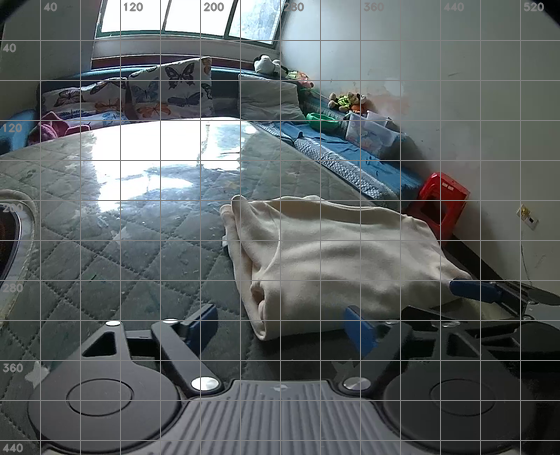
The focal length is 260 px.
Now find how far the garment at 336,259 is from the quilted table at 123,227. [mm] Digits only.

218

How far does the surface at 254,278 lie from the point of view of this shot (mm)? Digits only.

205

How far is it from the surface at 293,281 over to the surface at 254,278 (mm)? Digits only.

32

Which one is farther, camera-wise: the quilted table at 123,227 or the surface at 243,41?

surface at 243,41

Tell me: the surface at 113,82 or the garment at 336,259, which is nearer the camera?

garment at 336,259

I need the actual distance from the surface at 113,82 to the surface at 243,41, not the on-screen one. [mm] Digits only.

1748

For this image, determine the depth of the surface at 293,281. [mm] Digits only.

198

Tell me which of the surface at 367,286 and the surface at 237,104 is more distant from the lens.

surface at 237,104

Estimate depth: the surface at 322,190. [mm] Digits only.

398

